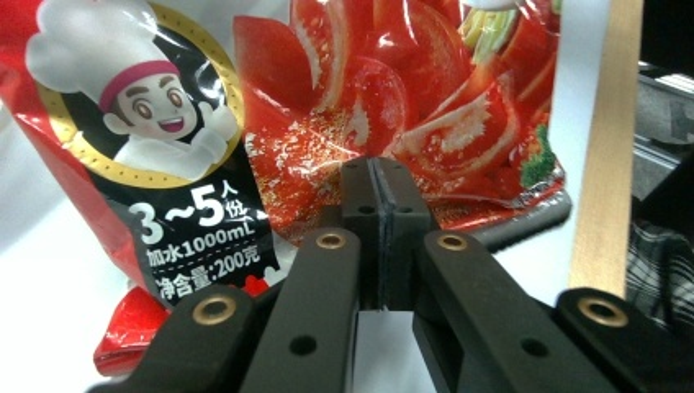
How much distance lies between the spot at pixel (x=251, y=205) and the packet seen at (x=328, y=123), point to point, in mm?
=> Roughly 34 mm in a straight line.
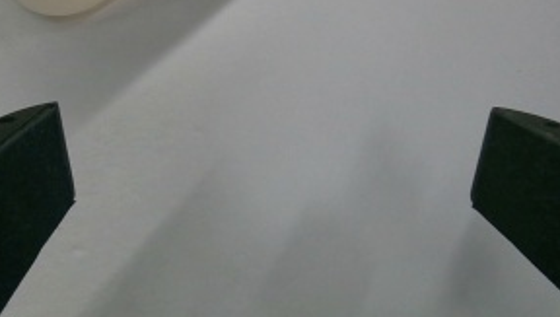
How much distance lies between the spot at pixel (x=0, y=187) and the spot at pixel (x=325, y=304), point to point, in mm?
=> Roughly 86 mm in a straight line.
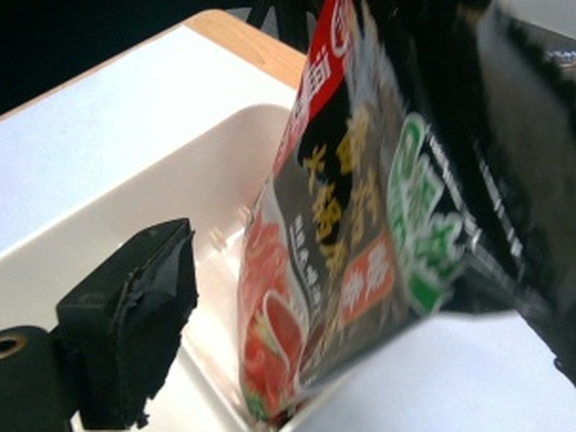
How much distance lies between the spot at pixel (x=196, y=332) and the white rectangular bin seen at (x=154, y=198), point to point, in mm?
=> Roughly 85 mm in a straight line.
